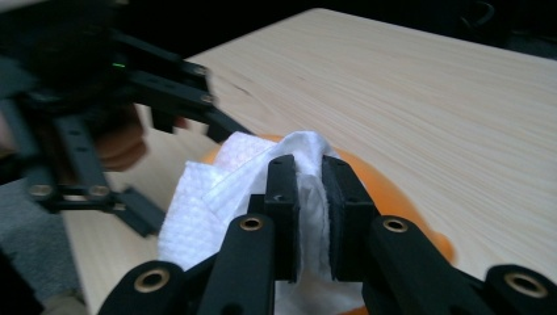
Input: Of the spot at [394, 108] and the spot at [372, 232], which has the smaller depth? Reply in plain English.
Output: I'd say the spot at [372, 232].
Input: How much greater is the camera distance to the spot at [535, 162] than to the spot at [65, 148] in cm? Reply in plain English.
Output: My estimate is 11.8 centimeters.
Input: Quick sanity check: the spot at [196, 302] more than 8.5 centimeters out from the camera?
Output: No.
Input: Which is nearest the camera out of the spot at [242, 177] and the spot at [515, 127]? Reply in plain English.
Output: The nearer one is the spot at [242, 177].
